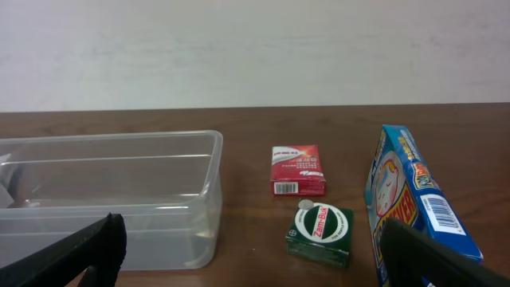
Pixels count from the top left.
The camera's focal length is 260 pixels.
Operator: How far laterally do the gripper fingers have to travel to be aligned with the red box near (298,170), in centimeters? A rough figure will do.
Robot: right: 6
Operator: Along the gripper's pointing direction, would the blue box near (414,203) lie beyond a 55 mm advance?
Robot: Yes.
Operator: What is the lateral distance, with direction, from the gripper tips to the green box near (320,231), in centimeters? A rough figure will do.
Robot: right: 7
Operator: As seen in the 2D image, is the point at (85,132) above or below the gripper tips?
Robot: Above.
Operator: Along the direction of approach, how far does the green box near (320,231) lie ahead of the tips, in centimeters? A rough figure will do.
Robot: 13
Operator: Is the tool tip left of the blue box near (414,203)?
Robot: Yes.
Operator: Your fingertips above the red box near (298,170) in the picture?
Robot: No.
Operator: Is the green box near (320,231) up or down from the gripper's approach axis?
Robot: down
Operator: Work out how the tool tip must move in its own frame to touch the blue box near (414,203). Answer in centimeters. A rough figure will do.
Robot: right: 13, then down: 5, then forward: 9
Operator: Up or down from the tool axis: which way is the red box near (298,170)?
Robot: down
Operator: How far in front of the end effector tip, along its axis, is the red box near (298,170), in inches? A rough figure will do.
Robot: 9
